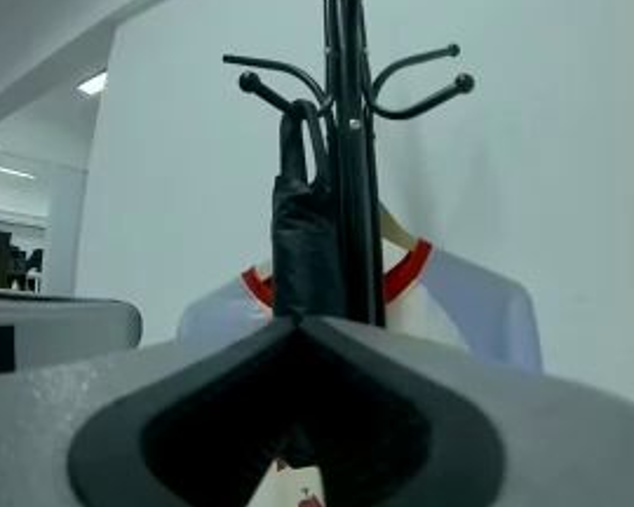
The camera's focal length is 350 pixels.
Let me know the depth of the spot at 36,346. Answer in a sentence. Judging by eye, the spot at 36,346 is 91 mm from the camera.
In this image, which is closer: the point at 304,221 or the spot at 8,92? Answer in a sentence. Between the point at 304,221 and the spot at 8,92, the one that comes first in depth is the point at 304,221.
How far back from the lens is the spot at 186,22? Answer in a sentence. From the viewpoint of this photo, the spot at 186,22 is 947 mm away.
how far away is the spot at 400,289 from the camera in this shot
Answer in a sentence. Looking through the camera, the spot at 400,289 is about 442 mm away.
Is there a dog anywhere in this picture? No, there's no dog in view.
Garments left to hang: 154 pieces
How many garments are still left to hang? 154 pieces
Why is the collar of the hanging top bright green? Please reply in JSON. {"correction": "The collar isn't green, it's red."}
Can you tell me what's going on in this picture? Behind the gripper at the bottom, a black coat rack stands by a pale wall with a dark item hanging from a hook and a light blue and white top with a red collar on a hanger.
